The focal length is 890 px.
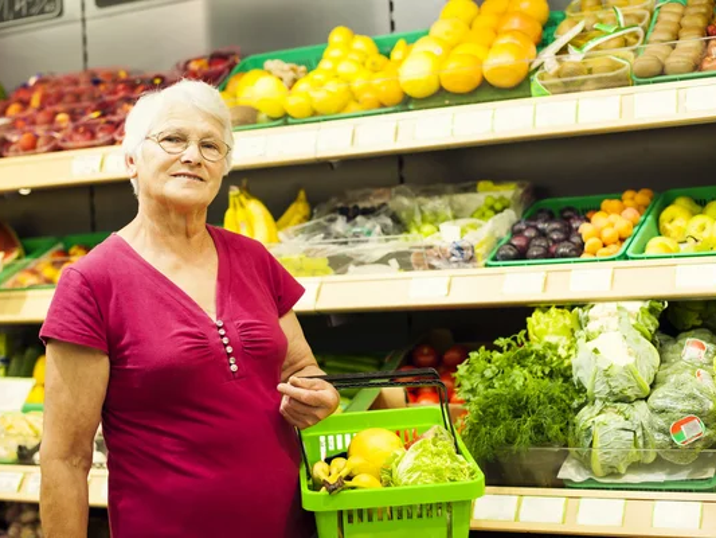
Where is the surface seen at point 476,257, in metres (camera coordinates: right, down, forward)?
(0.37, -0.04, 2.81)

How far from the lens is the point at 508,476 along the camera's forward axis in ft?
8.06

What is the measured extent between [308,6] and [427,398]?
5.79ft

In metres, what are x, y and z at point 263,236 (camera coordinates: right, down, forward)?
(-0.35, -0.12, 3.31)

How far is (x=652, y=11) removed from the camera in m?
2.93

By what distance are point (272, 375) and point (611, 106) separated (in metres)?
1.29

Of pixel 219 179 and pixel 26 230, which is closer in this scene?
pixel 219 179

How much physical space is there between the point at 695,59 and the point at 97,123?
7.01 feet

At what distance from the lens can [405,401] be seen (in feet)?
9.89

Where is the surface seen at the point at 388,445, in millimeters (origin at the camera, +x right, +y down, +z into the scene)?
(72, 412, 2079)

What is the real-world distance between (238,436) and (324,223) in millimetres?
1465

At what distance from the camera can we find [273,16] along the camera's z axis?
382 centimetres

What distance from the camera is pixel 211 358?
1.94 meters

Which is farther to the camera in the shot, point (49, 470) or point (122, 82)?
point (122, 82)

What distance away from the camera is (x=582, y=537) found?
2.81 m

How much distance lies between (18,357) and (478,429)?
228 cm

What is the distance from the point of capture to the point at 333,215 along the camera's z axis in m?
3.36

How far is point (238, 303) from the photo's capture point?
206 cm

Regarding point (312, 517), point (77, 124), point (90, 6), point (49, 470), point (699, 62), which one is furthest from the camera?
point (90, 6)

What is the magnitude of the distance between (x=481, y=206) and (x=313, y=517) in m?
1.42

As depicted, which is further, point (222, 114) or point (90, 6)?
point (90, 6)

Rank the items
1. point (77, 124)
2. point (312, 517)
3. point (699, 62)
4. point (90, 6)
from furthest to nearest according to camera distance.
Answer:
point (90, 6), point (77, 124), point (699, 62), point (312, 517)

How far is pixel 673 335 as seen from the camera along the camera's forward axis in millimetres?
2953
